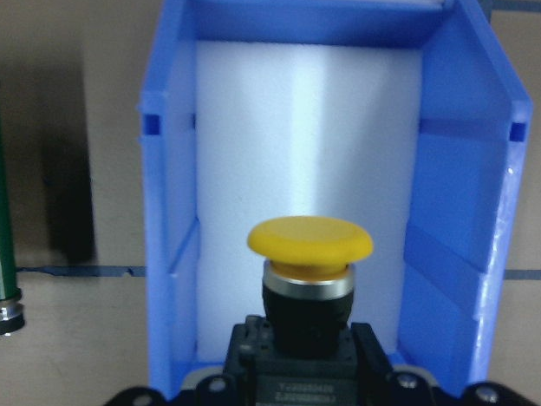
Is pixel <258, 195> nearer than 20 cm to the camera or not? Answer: nope
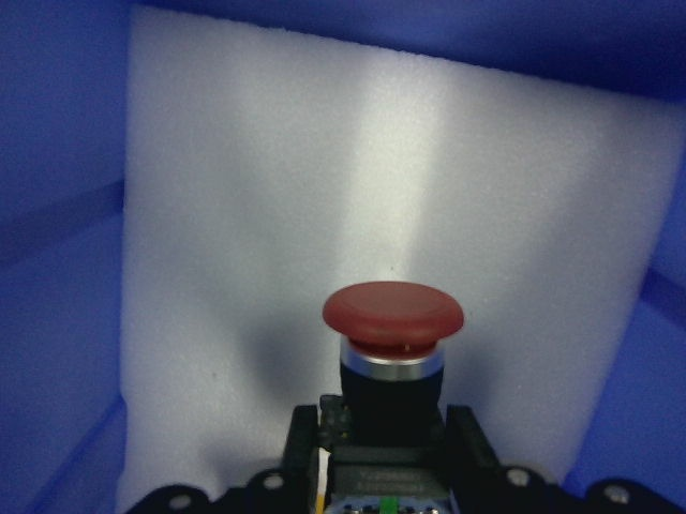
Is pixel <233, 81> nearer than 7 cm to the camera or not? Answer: nope
